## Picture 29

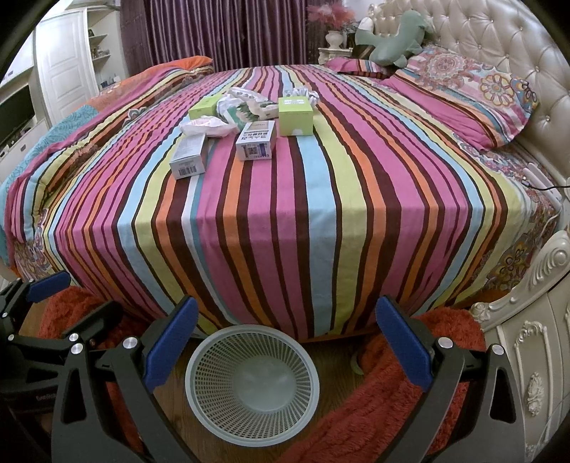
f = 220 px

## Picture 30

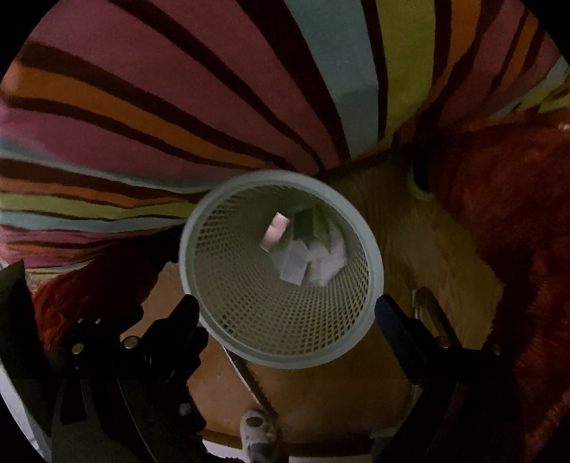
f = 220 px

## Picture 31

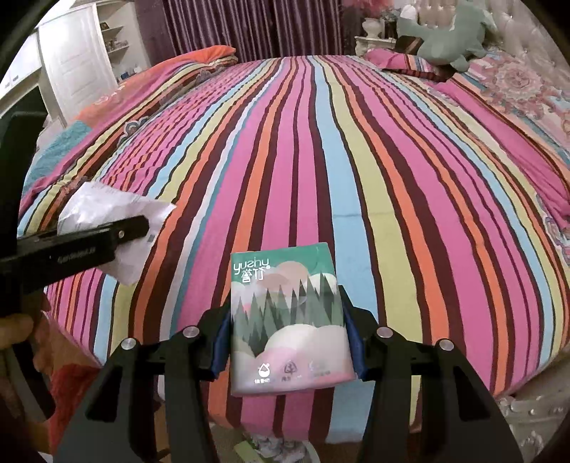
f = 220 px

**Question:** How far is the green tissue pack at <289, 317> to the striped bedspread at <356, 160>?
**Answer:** about 23.5 centimeters

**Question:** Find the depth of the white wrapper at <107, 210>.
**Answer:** about 13.6 centimeters

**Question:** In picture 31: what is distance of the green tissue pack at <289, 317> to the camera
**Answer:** about 9.4 centimeters

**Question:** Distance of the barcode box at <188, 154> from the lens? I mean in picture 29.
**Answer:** about 25.8 centimeters

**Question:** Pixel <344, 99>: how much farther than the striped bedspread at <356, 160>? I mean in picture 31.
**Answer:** about 15.1 centimeters

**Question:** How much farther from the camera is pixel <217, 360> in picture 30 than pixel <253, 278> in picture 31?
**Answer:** 47.2 centimeters

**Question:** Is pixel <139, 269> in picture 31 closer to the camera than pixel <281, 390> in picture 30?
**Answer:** yes

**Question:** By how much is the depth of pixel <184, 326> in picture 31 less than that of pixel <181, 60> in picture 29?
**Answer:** 89.8 centimeters

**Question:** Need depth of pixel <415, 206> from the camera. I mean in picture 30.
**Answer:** about 37.6 centimeters

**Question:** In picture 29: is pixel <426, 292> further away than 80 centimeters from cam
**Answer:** no

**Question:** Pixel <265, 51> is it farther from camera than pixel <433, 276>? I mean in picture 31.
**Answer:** yes

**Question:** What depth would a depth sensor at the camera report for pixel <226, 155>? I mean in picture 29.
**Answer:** about 30.8 centimeters

